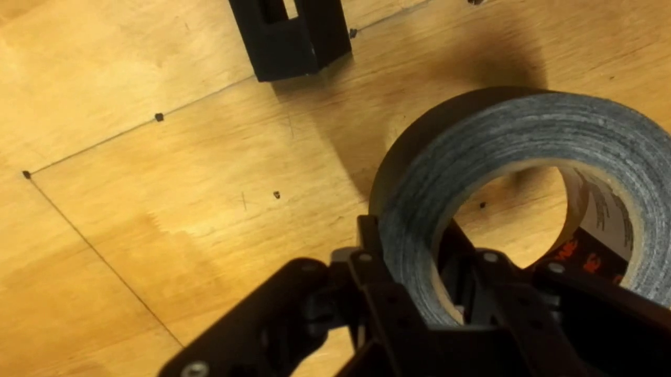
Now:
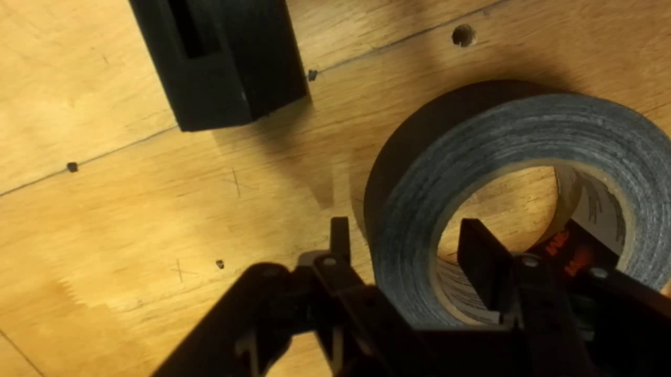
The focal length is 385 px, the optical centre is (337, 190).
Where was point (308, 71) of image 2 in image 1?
[350, 30]
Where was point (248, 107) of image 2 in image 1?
[316, 60]
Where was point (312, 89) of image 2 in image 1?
[352, 45]
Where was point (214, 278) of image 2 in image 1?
[272, 207]
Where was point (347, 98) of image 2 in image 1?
[381, 51]
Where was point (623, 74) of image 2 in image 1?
[608, 23]
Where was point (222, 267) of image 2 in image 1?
[278, 197]
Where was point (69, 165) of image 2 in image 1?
[156, 116]
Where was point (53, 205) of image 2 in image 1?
[143, 149]
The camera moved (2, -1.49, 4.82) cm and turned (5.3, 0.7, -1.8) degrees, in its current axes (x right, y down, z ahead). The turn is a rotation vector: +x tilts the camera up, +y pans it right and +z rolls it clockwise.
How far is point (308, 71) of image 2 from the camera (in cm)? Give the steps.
Same point in image 1: (350, 30)
Lens distortion: small
With the camera's turn undone = (350, 30) rotated by (-5.3, -0.7, 1.8) degrees = (349, 71)
Parallax in x = 349 - 308 = 41 px
Pixels from centre = 349 - 337 = 12 px
Depth = (focal length * move right - pixels from centre * move ahead) / parallax = (385 * 2 - 12 * 4.82) / 41 = (770 - 57.84) / 41 = 712.16 / 41 = 17.4 cm
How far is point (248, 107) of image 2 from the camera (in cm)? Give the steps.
Same point in image 1: (316, 60)
Lens distortion: small
With the camera's turn undone = (316, 60) rotated by (-5.3, -0.7, 1.8) degrees = (315, 98)
Parallax in x = 315 - 248 = 67 px
Pixels from centre = 315 - 337 = -22 px
Depth = (focal length * move right - pixels from centre * move ahead) / parallax = (385 * 2 - (-22) * 4.82) / 67 = (770 - (-106.04)) / 67 = 876.04 / 67 = 13.1 cm
